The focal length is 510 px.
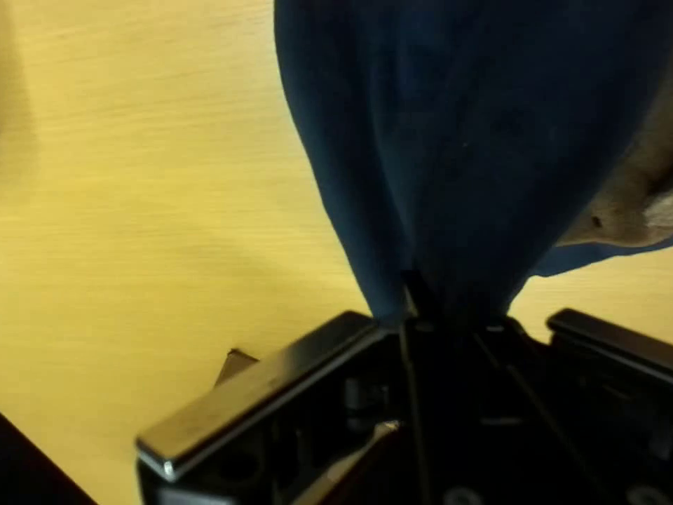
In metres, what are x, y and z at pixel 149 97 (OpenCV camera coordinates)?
(-0.128, -0.107, 0.356)

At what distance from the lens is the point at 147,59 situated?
0.338 metres

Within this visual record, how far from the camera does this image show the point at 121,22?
1.065 ft

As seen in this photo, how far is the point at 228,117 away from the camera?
1.149 ft

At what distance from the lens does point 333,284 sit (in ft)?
1.410

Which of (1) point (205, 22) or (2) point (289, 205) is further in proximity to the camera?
(2) point (289, 205)

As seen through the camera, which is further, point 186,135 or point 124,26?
point 186,135

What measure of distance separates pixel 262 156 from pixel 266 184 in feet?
0.078

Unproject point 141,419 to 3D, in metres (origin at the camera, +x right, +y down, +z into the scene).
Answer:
(-0.262, 0.226, 0.698)

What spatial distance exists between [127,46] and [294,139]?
0.122 meters

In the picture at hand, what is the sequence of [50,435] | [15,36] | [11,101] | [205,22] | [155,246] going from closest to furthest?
[205,22] < [15,36] < [11,101] < [155,246] < [50,435]

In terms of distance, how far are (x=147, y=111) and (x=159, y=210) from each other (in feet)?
0.296

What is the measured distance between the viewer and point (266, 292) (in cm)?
45.9

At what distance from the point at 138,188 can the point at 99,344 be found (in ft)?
0.871

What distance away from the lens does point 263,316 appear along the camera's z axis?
48.3 cm

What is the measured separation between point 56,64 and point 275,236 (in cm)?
19.3

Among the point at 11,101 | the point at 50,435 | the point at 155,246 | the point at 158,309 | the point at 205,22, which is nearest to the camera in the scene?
the point at 205,22

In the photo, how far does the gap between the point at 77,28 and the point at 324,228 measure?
0.210 meters

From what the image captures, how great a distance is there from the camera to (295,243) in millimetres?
412

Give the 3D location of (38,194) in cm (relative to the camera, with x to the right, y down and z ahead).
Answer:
(-25.8, -5.0, 45.1)

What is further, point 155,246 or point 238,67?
point 155,246

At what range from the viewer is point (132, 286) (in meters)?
0.504

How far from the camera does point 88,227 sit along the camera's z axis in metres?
0.464
